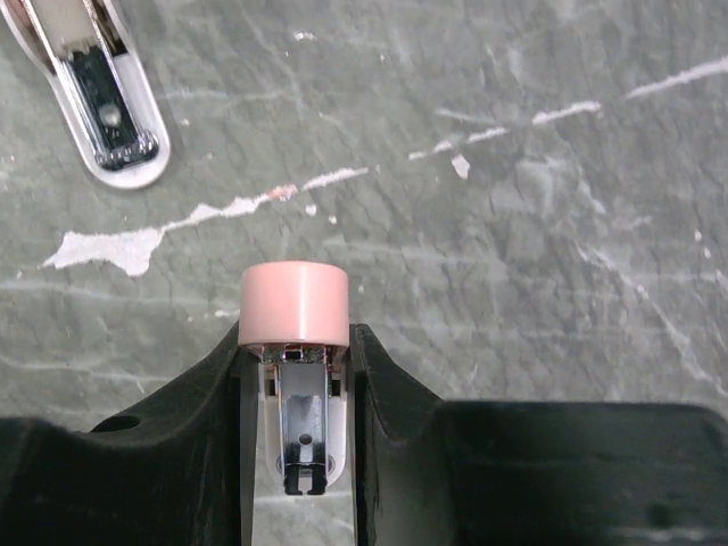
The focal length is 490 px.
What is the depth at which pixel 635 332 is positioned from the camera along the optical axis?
0.765 feet

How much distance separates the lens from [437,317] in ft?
0.67

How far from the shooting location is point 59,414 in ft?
0.55

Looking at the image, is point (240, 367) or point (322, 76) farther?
point (322, 76)

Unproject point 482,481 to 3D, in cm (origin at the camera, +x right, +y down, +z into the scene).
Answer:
(0.8, 1.4, 3.3)

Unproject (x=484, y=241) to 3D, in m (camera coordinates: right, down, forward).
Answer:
(0.048, -0.013, 0.201)

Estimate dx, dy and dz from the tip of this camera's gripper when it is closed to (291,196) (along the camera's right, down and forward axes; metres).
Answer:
(-0.010, -0.045, 0.027)

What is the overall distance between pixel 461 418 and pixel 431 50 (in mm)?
169

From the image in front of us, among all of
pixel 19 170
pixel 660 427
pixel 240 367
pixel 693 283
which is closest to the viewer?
pixel 660 427

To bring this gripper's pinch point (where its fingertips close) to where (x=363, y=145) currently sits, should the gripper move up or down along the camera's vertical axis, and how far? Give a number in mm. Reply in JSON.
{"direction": "up", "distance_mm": 64}

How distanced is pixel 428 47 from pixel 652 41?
0.10 meters

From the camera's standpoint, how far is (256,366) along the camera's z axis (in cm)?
11.9

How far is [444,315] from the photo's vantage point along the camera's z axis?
0.20 metres

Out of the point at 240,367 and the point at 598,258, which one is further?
the point at 598,258

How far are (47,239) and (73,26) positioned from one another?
67 mm

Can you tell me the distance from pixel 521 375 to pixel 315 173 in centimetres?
12.6

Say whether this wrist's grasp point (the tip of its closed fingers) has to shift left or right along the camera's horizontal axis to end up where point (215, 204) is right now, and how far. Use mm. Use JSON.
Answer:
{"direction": "left", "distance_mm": 35}

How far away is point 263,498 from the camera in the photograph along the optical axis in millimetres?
199

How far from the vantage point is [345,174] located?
17.9 cm

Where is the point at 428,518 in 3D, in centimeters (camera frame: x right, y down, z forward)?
(0.6, 2.4, 4.8)

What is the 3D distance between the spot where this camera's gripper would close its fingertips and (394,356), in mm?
62

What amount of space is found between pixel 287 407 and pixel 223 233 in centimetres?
7.3

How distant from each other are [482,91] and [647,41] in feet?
0.24

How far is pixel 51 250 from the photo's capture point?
0.514 feet

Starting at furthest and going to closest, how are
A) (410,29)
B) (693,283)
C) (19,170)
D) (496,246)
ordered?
(693,283), (496,246), (410,29), (19,170)

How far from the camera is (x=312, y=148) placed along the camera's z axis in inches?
6.86

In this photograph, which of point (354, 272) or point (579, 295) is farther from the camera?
point (579, 295)
